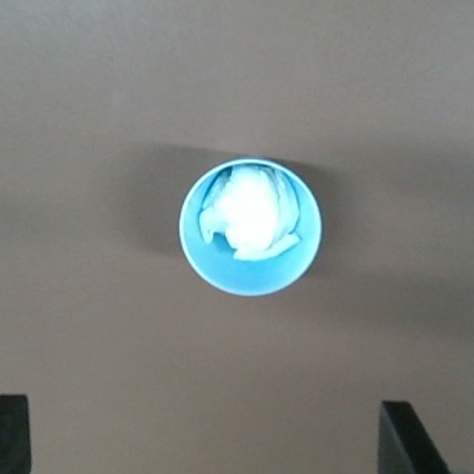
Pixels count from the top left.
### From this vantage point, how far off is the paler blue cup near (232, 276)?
34.6 cm

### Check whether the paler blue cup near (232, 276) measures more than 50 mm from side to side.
yep

